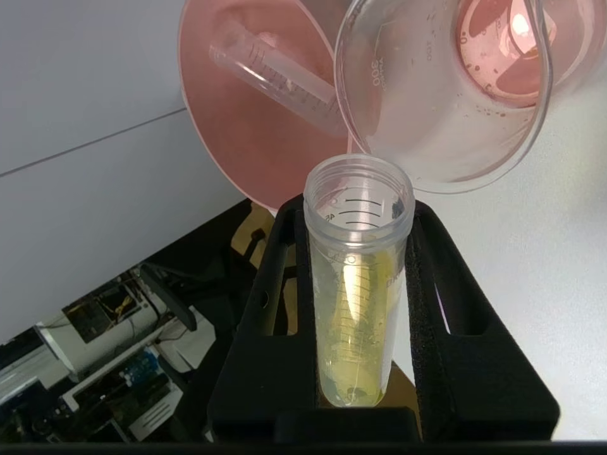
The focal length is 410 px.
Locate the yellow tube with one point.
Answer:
(358, 277)

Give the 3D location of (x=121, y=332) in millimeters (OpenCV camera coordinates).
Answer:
(-1025, 595, 2351)

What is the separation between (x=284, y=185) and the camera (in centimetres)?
30.1

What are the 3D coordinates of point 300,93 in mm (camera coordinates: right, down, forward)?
(-2, -87, 264)

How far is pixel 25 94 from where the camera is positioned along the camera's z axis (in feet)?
0.998

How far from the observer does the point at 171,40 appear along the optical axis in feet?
1.206

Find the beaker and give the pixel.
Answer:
(445, 95)

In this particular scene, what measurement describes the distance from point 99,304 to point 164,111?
223.9 centimetres

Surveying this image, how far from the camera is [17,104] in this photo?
1.004 ft

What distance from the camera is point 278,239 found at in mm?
114

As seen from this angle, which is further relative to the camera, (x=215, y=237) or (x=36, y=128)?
(x=215, y=237)

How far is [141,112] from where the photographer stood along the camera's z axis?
1.373 feet

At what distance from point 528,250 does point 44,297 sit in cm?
62.8

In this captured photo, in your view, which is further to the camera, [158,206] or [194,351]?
[194,351]

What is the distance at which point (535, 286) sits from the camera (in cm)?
26.6

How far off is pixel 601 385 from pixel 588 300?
70 millimetres

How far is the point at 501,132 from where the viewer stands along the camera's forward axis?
234 mm

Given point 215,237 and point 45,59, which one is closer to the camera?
point 45,59

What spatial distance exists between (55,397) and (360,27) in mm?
2762
